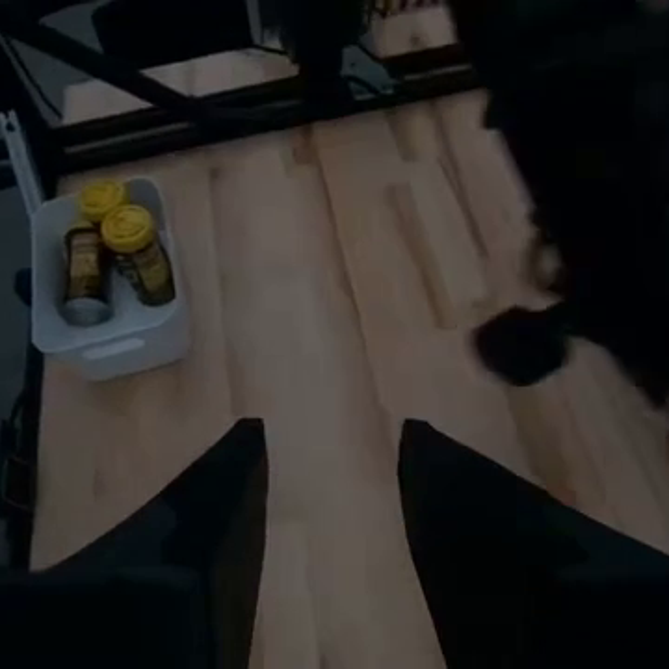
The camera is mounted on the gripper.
the lid at pixel (127, 225)_width = 5 centimetres
